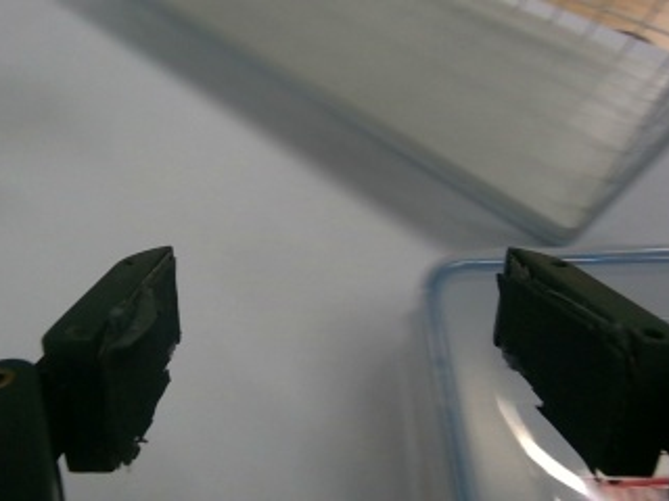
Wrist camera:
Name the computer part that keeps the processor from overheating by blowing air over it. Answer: The cooling fan.
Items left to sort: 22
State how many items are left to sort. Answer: There are 22 items left to sort.
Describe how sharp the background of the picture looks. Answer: Blurry and out of focus.
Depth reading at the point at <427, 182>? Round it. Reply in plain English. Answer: The camera is 0.27 metres from the point at <427, 182>.
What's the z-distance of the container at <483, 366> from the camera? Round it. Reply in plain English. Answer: That's 0.22 metres.
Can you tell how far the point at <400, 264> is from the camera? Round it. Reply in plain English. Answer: I'd estimate 0.25 metres.
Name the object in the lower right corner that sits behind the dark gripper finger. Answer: It is a clear plastic container with a blue rim.
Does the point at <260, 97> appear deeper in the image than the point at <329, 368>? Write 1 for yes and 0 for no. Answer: 1
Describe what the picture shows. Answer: Two worn black gripper fingers are held above a pale surface, with a clear blue-rimmed container at the lower right and a translucent, tray-like object at the top.
